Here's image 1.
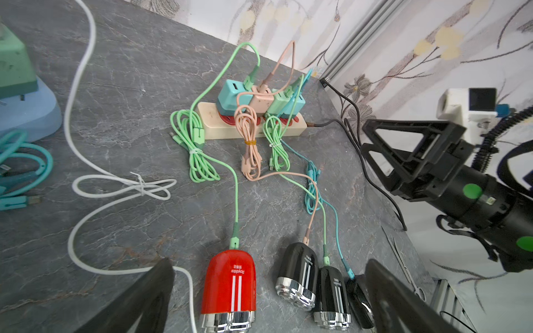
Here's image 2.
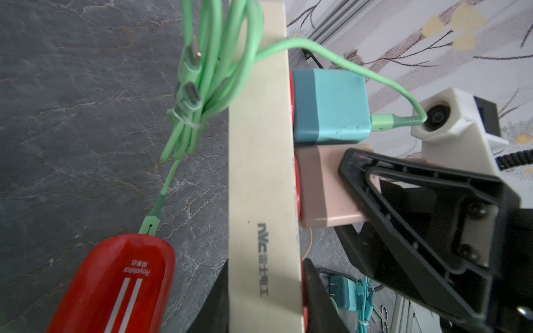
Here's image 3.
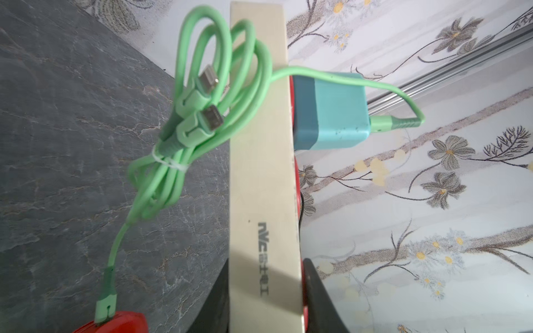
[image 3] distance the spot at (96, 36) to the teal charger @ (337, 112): 12.0 inches.
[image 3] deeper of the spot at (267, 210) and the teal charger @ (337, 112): The teal charger @ (337, 112).
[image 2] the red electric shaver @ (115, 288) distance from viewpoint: 4.3 inches.
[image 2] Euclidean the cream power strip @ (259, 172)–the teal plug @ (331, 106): 2.0 inches.
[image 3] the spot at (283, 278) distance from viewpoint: 2.7 inches.
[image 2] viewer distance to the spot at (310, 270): 3.3 inches.
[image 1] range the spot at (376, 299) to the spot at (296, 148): 13.7 inches.
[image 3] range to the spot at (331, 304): 2.6 inches.
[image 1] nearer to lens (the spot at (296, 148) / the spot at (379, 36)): The spot at (296, 148).
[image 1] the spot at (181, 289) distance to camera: 7.3 inches.
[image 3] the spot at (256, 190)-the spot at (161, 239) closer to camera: The spot at (256, 190).
